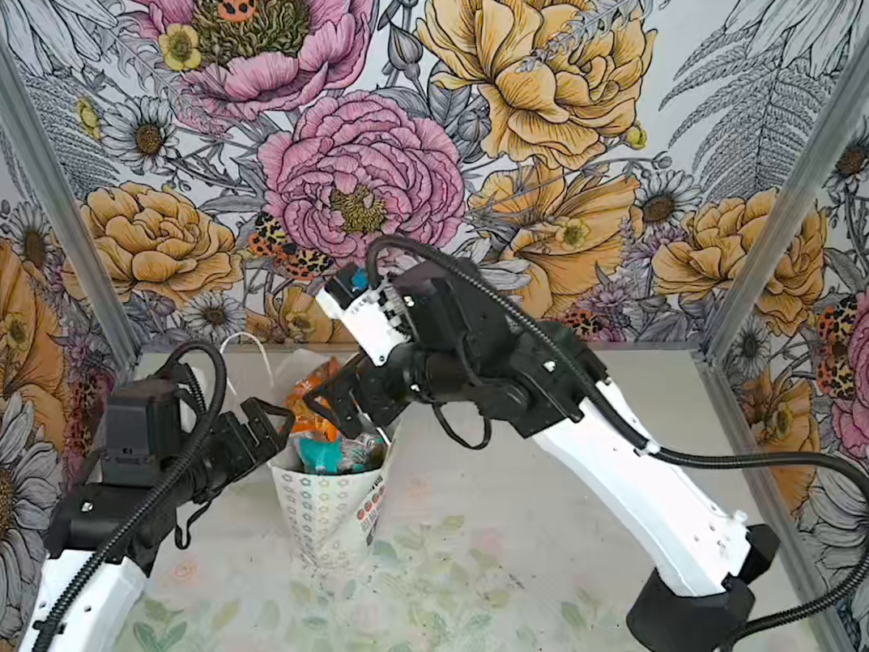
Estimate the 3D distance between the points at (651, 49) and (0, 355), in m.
1.022
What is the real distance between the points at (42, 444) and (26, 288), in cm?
24.3
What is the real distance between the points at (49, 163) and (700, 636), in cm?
106.5
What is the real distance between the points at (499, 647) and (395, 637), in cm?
14.6
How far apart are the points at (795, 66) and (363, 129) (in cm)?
62.5
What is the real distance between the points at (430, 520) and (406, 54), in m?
0.690
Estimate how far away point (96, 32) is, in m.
0.836
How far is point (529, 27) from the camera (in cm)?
83.9
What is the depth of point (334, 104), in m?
0.912
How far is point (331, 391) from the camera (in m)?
0.565
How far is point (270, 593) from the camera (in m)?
0.913
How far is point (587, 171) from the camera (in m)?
0.990
